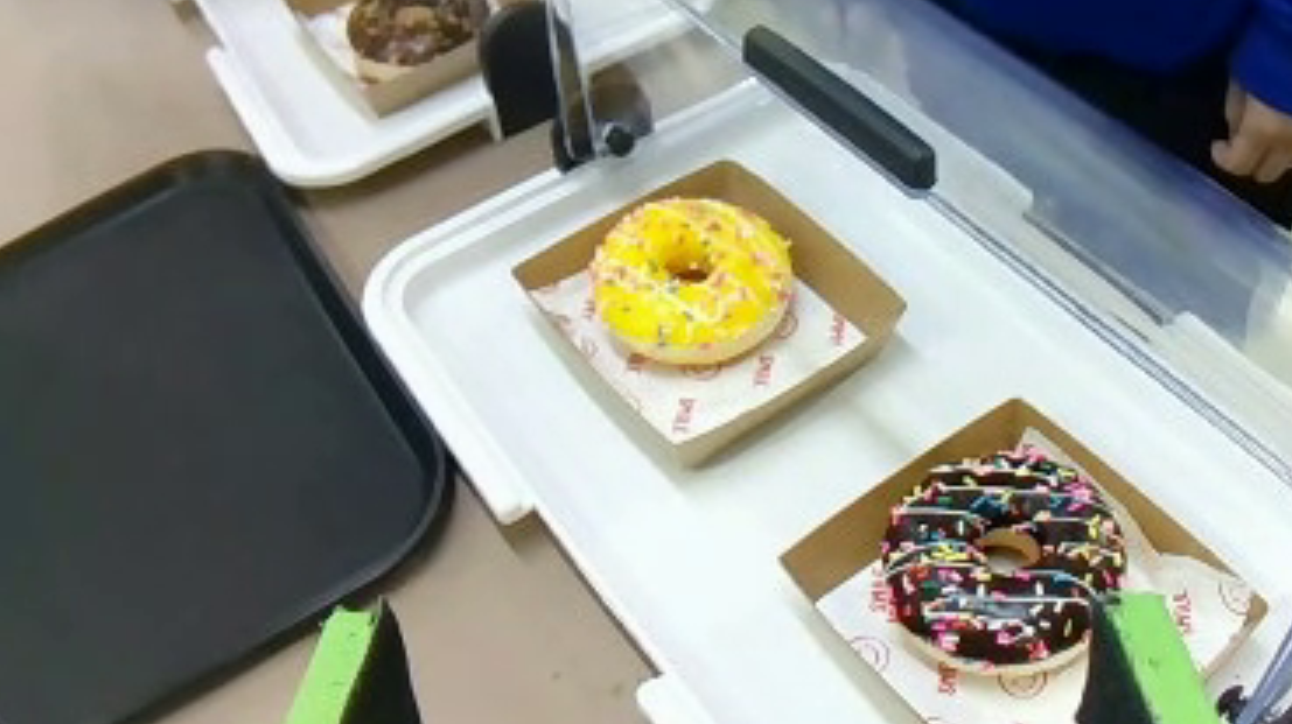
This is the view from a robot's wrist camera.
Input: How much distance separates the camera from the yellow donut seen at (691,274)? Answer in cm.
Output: 59.6cm
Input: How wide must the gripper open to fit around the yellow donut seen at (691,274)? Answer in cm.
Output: 9.3cm
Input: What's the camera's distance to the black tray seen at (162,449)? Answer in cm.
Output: 55.3cm
